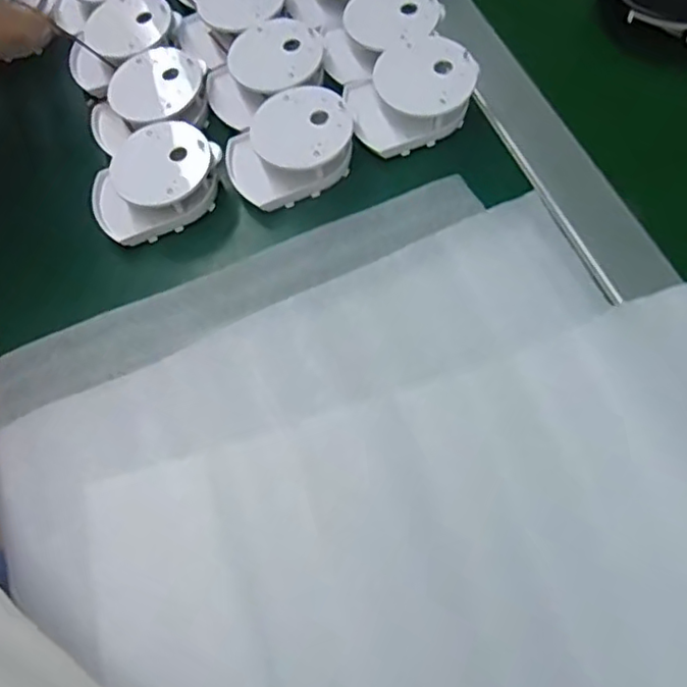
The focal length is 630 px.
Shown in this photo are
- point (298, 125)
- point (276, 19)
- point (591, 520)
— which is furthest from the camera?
point (276, 19)

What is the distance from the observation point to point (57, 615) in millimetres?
305

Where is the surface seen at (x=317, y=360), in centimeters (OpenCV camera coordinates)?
(-1.4, 0.9, 34.7)

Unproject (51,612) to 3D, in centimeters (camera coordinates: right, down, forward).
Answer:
(-14.2, 13.0, 30.6)

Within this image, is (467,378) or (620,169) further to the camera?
(620,169)

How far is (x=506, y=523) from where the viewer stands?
307 millimetres

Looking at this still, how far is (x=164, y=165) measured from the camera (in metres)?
0.384

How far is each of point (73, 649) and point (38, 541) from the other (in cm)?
5.6

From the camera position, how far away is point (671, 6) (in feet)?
1.347

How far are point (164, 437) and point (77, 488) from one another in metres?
0.051

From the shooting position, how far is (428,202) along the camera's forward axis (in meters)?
0.394

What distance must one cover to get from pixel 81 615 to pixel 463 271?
0.267 m

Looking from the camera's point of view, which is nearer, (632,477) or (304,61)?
(632,477)

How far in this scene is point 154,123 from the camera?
40.0cm

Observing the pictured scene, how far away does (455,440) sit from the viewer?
32.3cm

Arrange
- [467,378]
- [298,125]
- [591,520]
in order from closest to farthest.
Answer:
[591,520]
[467,378]
[298,125]

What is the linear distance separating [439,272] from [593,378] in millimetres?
99

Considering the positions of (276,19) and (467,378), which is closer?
(467,378)

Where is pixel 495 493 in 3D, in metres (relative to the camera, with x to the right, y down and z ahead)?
(0.074, 0.073, 0.312)

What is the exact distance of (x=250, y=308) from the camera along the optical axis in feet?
1.218

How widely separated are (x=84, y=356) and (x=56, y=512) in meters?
0.089

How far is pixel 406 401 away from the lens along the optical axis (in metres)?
0.332

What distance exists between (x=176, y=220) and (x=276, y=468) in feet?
0.572
